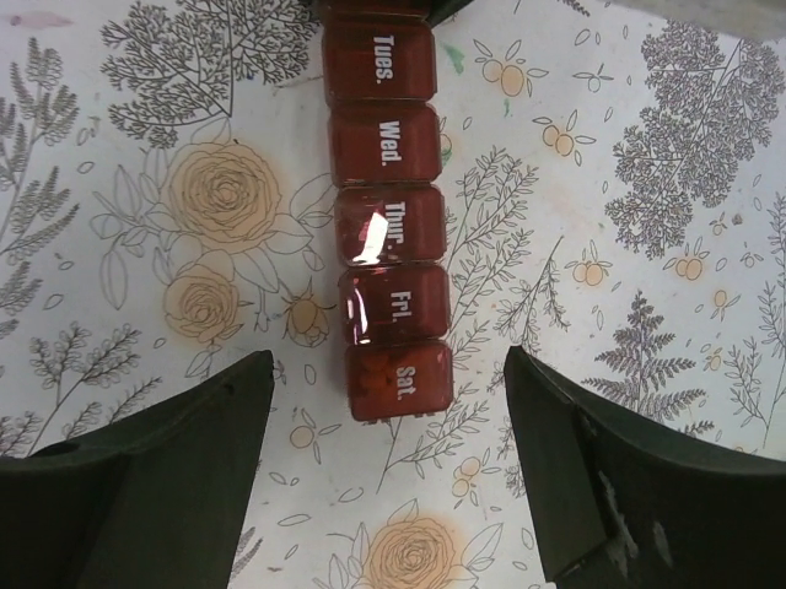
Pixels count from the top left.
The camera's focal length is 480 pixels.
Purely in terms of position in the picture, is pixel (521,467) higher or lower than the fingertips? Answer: lower
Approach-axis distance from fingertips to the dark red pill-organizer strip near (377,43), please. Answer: 9.1 centimeters
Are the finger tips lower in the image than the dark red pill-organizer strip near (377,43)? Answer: yes
